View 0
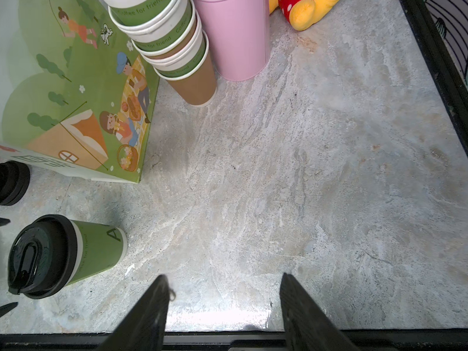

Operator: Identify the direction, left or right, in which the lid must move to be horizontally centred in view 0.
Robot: right
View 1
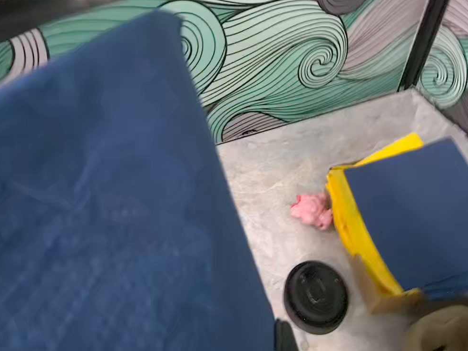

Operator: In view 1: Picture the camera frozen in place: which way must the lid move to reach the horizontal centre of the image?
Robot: left
